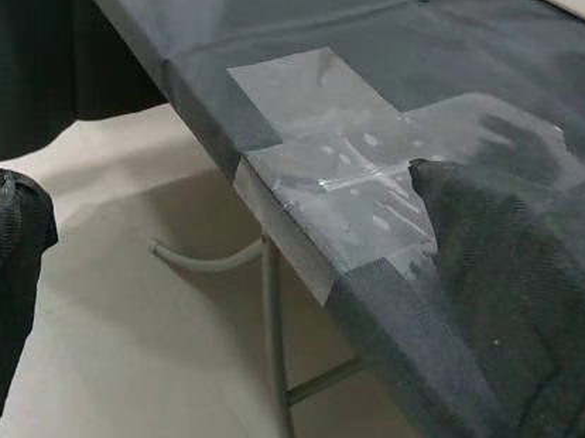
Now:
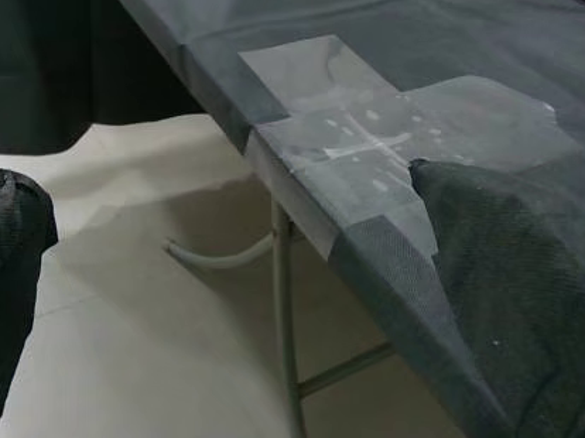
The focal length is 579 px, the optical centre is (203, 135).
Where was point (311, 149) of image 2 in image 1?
[306, 180]
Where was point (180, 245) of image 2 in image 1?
[166, 246]
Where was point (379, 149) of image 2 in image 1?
[379, 179]
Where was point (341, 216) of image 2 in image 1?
[339, 260]
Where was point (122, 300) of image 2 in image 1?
[107, 303]
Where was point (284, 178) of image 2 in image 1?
[277, 214]
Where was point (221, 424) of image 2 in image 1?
[208, 430]
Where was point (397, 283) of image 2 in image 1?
[402, 338]
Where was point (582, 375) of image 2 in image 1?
on the gripper
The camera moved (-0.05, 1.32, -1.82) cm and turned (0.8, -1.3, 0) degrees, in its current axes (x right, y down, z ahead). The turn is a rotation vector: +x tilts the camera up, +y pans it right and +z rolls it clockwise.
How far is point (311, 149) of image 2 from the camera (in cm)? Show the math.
Same point in image 1: (306, 180)
Lens distortion: small
With the camera's turn undone = (306, 180) rotated by (-0.8, 1.3, 0) degrees = (320, 188)
Parallax in y = 188 − 149 = 39 px
Pixels from centre = 188 − 135 = 53 px
Depth = (focal length × move down − pixels from centre × move ahead) / parallax = (579 × 1.32 − 53 × (-1.82)) / 39 = (764.28 − (-96.46)) / 39 = 860.74 / 39 = 22.1 cm
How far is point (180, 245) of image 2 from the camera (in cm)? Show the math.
Same point in image 1: (166, 246)
Lens distortion: small
With the camera's turn undone = (166, 246) rotated by (-0.8, 1.3, 0) degrees = (179, 254)
Parallax in y = 254 − 245 = 9 px, too small to triangulate
Depth ≈ 104.5 cm
